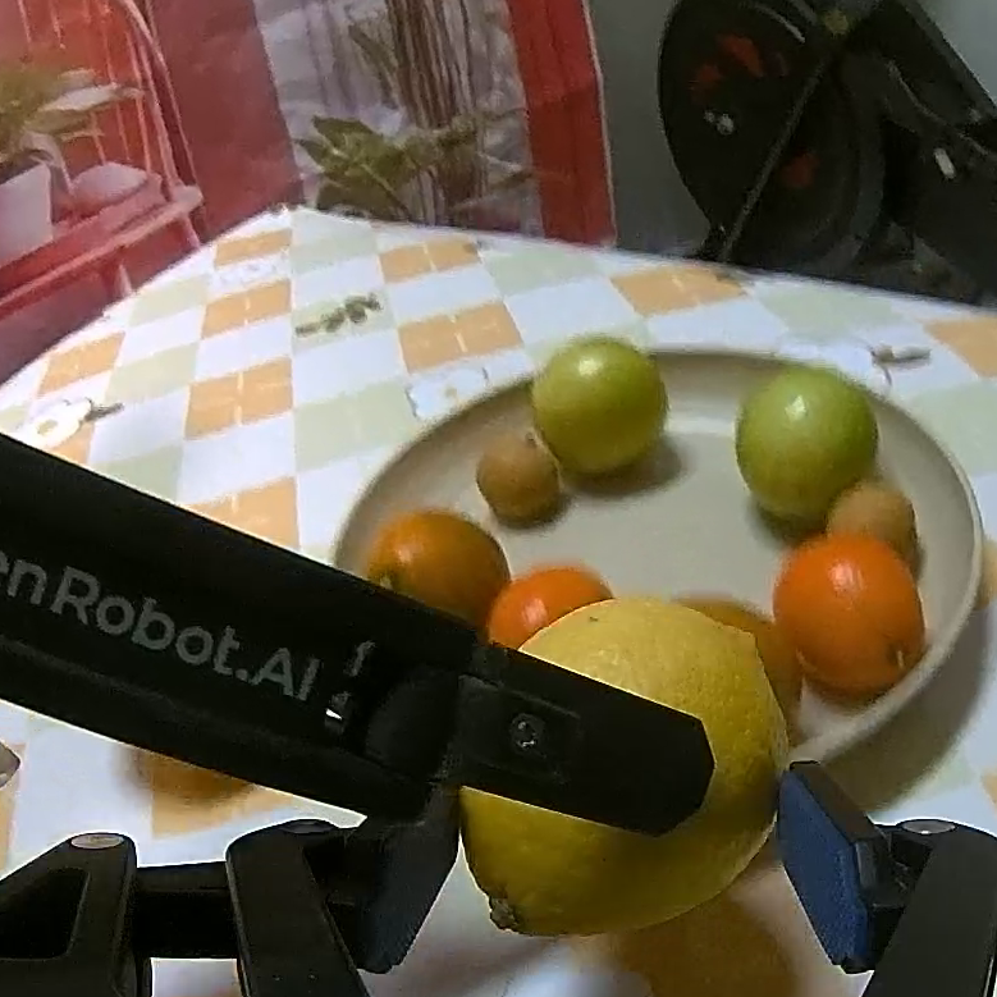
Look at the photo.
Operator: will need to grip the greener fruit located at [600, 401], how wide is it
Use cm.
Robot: That'd be about 4.5 centimetres.
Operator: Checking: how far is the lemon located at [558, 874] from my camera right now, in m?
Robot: It's 0.136 metres away.
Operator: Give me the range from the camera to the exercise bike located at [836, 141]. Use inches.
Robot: Somewhere near 44.6 inches.
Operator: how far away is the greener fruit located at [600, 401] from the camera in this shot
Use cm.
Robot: Depth: 31.5 centimetres.
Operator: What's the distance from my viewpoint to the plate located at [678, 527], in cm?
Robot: The camera is 31.5 centimetres from the plate located at [678, 527].
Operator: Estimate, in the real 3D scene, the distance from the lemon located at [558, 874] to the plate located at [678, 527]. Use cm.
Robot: Straight line: 19.0 centimetres.
